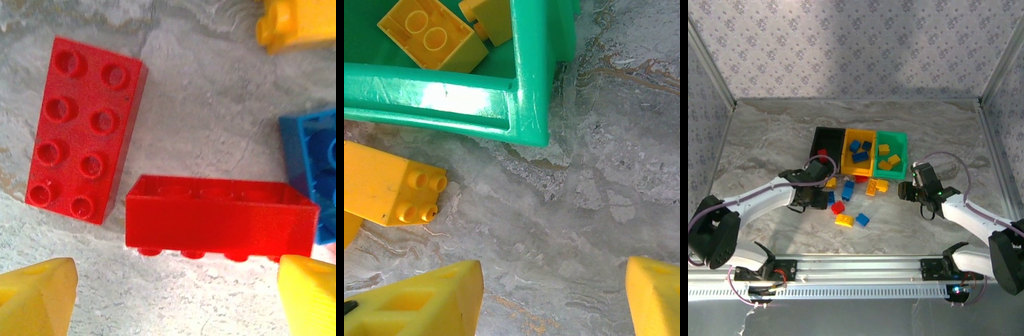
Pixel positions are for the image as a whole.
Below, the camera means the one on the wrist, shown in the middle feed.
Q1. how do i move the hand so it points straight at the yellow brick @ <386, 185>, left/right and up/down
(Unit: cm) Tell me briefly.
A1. Correction is 7.6 cm to the left and 1.2 cm up.

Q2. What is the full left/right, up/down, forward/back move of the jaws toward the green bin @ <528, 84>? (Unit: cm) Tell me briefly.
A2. Estimate: 0.9 cm to the left, 5.7 cm up and 3.1 cm forward.

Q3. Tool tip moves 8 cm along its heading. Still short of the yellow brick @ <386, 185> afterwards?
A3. no

